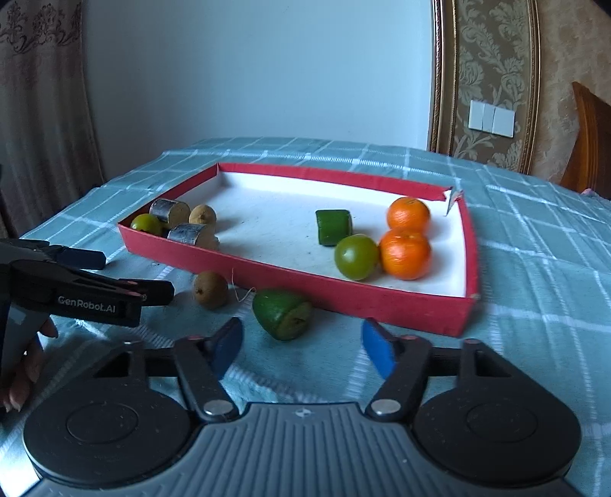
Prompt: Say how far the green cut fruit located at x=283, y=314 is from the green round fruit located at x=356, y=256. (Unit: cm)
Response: approximately 7.5 centimeters

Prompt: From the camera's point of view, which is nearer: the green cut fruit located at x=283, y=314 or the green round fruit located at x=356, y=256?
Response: the green cut fruit

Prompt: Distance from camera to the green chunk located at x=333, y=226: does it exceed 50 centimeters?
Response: no

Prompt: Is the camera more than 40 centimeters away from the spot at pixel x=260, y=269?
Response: no

